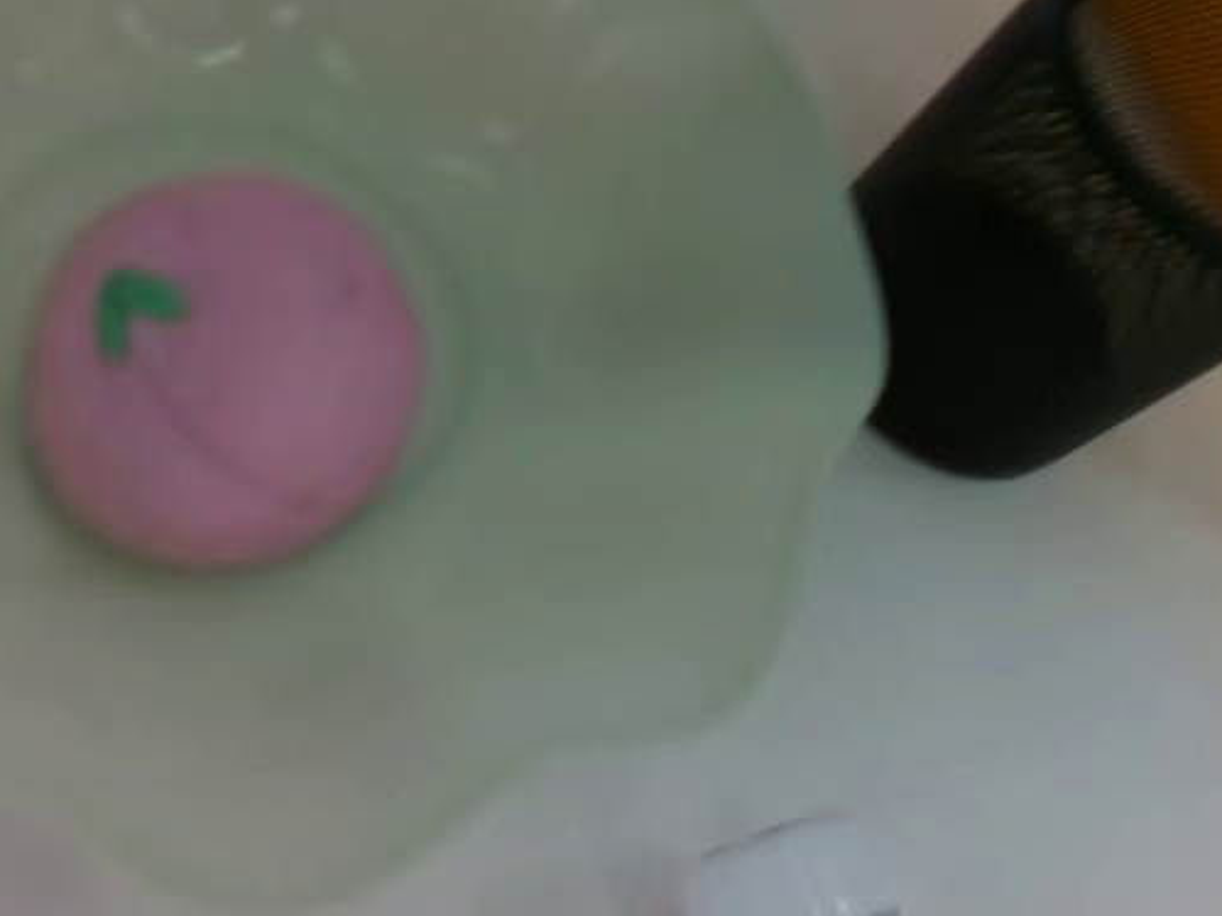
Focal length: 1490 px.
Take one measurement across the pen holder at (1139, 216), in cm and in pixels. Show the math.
True size: about 7.7 cm
Edges: (1008, 18), (1206, 371)
Size in pixels = sqrt((1206 - 1008)^2 + (371 - 18)^2) = 405 px
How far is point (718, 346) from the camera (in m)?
0.281
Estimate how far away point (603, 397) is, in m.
0.289
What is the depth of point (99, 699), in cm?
24.5
